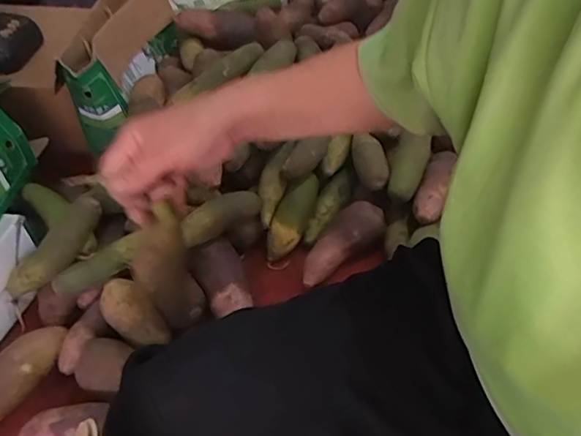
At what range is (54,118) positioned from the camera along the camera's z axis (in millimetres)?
1069

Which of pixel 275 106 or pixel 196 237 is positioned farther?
pixel 196 237

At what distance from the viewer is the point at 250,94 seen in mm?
437

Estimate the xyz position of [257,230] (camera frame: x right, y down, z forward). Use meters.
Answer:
(-0.059, 0.022, 0.954)

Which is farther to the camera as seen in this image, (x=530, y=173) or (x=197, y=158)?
(x=197, y=158)

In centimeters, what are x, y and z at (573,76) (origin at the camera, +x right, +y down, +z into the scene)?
(12.1, -6.0, 22.6)

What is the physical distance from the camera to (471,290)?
31.0 cm

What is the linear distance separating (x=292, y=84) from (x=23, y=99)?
0.75 m

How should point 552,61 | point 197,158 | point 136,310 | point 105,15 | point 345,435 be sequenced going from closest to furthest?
point 552,61 → point 345,435 → point 197,158 → point 136,310 → point 105,15

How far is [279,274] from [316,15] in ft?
2.65

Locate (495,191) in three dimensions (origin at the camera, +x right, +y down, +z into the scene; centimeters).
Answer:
(11.0, -1.4, 28.3)

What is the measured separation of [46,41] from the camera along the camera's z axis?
1218 millimetres

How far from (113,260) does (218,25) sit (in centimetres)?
68.5

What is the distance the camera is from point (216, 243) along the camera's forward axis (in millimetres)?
883

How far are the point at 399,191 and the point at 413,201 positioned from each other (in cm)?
3.1

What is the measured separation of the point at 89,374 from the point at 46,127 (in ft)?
1.81

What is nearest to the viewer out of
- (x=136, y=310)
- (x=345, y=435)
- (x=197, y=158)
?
(x=345, y=435)

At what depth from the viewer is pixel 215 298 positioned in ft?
2.74

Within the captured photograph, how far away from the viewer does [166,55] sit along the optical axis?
1288 millimetres

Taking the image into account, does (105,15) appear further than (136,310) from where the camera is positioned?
Yes

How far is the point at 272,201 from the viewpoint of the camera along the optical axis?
37.52 inches

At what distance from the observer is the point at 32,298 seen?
0.89 m

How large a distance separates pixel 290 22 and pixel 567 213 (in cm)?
120.9
